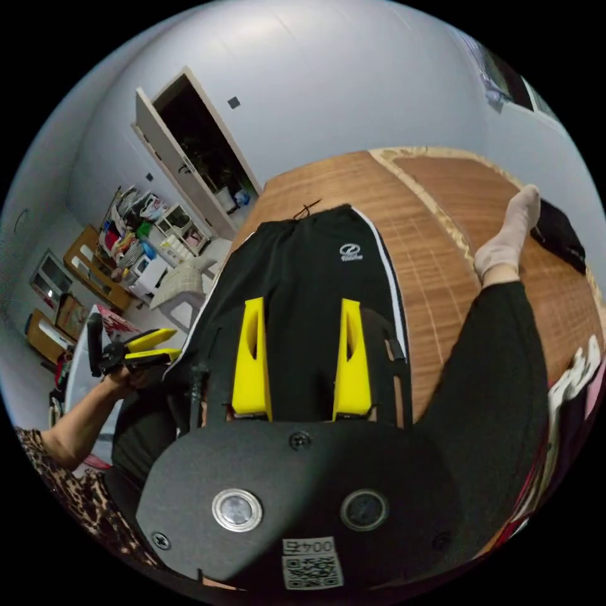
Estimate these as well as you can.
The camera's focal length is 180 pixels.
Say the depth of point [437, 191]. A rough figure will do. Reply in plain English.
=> 535 millimetres.
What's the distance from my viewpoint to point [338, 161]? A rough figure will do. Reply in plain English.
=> About 1071 millimetres from the camera.
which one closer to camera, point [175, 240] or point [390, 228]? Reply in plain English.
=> Closer: point [390, 228]
